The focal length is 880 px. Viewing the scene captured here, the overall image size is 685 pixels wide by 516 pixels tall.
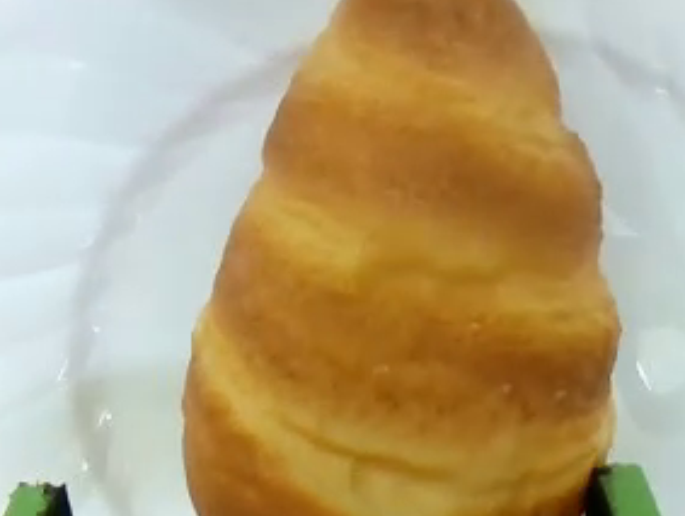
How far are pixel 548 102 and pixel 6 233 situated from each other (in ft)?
0.308

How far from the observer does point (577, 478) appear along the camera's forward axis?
126mm

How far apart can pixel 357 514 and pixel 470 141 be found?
52 millimetres

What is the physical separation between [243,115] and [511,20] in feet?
0.150

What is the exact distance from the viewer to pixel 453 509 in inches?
4.55

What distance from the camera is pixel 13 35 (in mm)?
132

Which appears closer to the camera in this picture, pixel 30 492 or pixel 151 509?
pixel 30 492

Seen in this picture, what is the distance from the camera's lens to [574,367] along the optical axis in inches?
4.64

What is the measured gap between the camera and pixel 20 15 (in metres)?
0.131

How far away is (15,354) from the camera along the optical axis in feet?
0.513

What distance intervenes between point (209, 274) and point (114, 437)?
41mm

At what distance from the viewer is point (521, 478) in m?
0.117

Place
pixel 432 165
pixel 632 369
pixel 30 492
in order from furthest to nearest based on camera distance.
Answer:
pixel 632 369 → pixel 30 492 → pixel 432 165

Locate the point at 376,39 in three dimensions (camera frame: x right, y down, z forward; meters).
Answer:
(0.005, -0.029, 0.112)

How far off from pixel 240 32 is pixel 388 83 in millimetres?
31

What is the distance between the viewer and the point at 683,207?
0.137 metres

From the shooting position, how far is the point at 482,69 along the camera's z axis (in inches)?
4.40

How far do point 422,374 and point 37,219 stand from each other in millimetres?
75

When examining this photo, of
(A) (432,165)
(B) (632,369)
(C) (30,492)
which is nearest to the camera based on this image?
(A) (432,165)

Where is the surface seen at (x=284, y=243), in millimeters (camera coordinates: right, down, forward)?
(-8, -2, 117)

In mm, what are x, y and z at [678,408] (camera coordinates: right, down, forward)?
(62, 27, 152)

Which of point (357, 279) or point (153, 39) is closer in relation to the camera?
point (357, 279)

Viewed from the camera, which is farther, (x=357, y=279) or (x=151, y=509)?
(x=151, y=509)
